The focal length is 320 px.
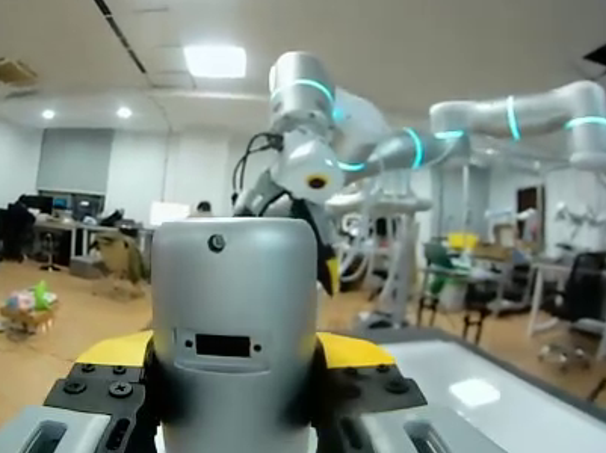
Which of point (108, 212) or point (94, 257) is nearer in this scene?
point (94, 257)

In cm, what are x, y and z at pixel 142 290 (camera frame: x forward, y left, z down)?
(370.6, 202.2, 87.2)

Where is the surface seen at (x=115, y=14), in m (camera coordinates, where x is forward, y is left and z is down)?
(1.843, 1.452, -1.733)

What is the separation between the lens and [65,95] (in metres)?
3.143

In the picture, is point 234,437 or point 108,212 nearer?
point 234,437

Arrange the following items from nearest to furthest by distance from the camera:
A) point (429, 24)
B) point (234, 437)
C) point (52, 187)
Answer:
point (234, 437) → point (429, 24) → point (52, 187)

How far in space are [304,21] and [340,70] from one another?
907 millimetres

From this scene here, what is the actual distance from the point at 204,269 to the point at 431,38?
9.853 ft

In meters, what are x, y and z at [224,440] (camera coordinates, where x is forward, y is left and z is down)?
(0.076, 0.019, 0.062)

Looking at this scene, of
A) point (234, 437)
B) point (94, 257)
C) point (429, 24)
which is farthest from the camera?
point (94, 257)

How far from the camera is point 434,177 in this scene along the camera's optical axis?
15.215 feet

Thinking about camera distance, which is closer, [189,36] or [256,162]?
[189,36]

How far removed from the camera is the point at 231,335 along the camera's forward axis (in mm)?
76

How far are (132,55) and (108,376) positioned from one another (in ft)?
11.369

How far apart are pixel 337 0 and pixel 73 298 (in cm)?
374.5

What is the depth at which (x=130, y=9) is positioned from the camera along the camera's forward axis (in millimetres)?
1839

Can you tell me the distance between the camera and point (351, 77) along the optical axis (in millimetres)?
3222

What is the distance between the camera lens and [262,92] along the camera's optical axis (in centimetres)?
369.9

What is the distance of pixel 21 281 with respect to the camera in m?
2.691

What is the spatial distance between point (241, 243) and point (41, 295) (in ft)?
8.663

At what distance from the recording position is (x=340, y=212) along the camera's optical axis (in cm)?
160.2

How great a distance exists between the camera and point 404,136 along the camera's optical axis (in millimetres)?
642

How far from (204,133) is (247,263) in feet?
16.845
